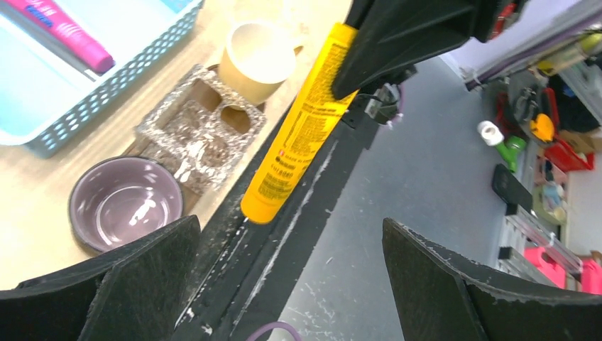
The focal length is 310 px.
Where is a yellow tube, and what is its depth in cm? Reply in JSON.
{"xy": [299, 136], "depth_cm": 18.5}
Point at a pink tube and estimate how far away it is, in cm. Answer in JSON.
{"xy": [67, 33], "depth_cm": 35.2}
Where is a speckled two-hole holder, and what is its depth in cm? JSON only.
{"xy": [202, 123], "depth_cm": 32.2}
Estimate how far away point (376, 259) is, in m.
0.504
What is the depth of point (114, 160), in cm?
26.8
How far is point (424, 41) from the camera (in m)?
0.167
